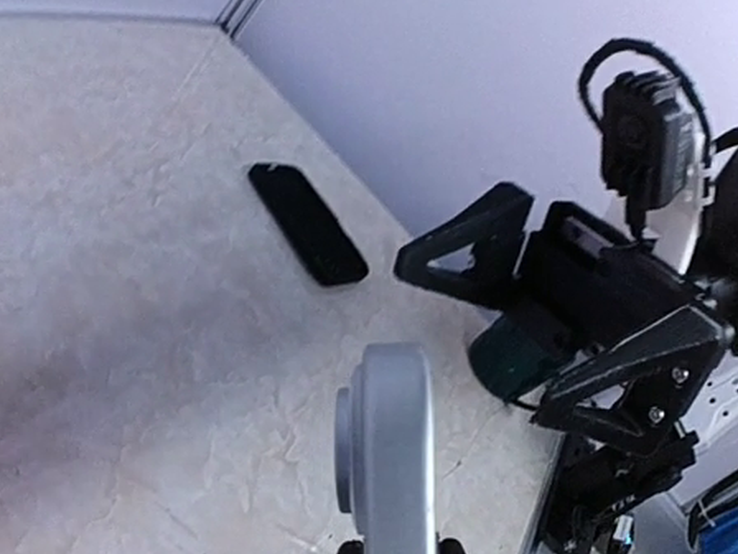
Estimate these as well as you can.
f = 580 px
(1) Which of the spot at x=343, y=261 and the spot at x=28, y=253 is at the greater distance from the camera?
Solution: spot at x=343, y=261
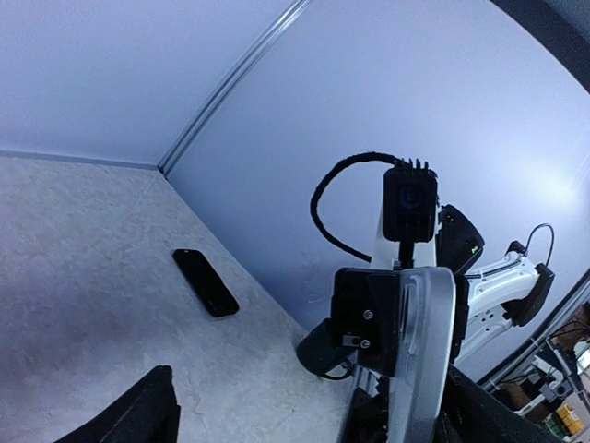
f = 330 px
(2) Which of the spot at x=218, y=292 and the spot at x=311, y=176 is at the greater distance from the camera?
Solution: spot at x=311, y=176
